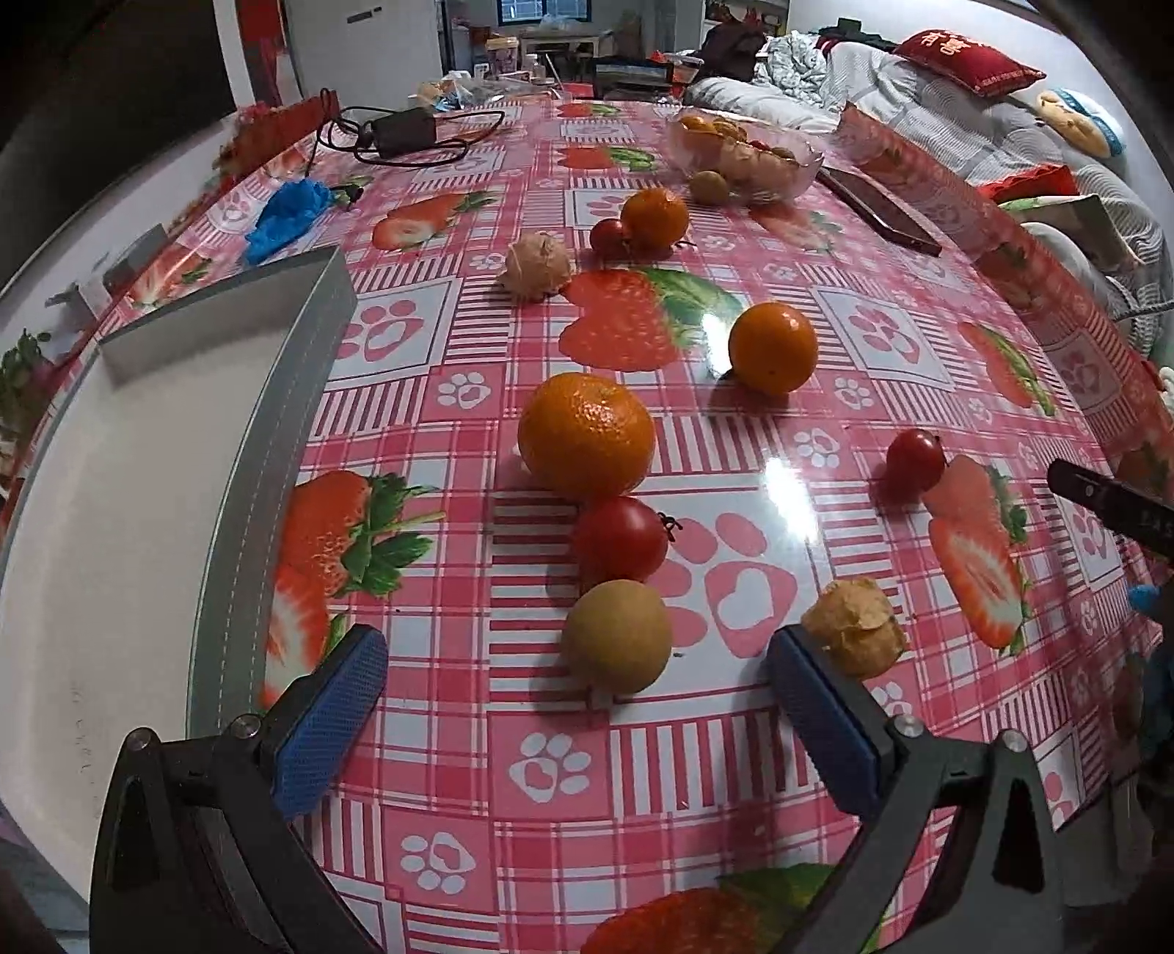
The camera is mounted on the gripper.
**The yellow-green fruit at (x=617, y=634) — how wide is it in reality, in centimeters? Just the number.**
2.5

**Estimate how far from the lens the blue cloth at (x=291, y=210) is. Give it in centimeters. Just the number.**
25.4

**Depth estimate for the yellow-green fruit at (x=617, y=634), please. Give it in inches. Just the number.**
3.7

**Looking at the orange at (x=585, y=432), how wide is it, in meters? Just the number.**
0.036

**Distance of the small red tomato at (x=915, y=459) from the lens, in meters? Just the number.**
0.122

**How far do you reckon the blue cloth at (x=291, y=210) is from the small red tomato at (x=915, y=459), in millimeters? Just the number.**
432

